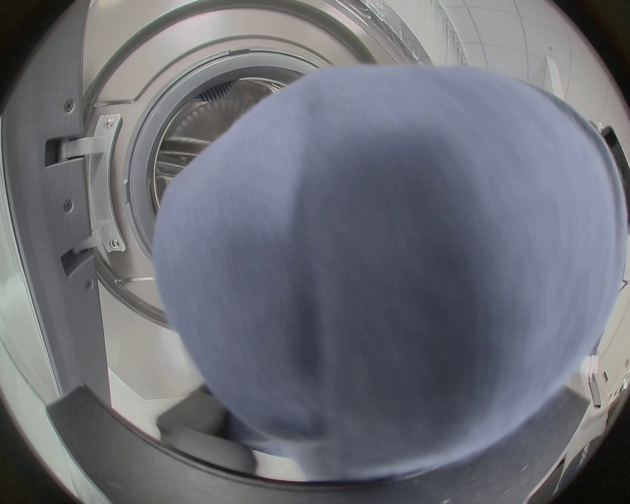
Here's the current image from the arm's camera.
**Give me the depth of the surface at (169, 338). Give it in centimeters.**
About 18.0 centimeters

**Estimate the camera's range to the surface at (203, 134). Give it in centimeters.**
About 30.4 centimeters

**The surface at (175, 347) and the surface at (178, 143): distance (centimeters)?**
About 41.4 centimeters

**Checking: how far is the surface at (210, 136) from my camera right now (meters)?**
About 0.313 meters

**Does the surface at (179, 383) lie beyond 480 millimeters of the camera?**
No

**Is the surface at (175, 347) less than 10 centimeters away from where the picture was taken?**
No

